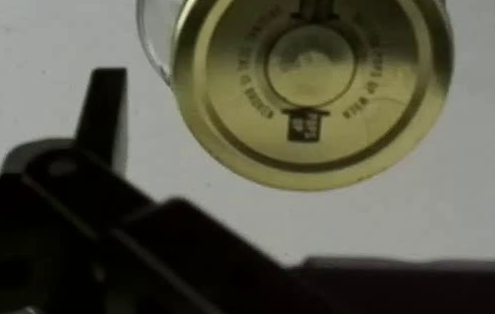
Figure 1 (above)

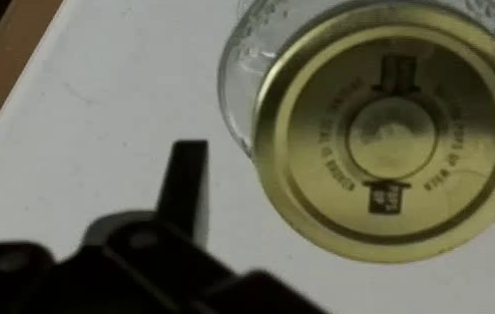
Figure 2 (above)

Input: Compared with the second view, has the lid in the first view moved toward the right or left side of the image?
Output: left
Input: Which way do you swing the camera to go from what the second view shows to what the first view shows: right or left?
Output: right
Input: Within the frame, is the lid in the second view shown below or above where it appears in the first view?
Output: below
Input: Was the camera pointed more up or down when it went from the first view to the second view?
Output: up
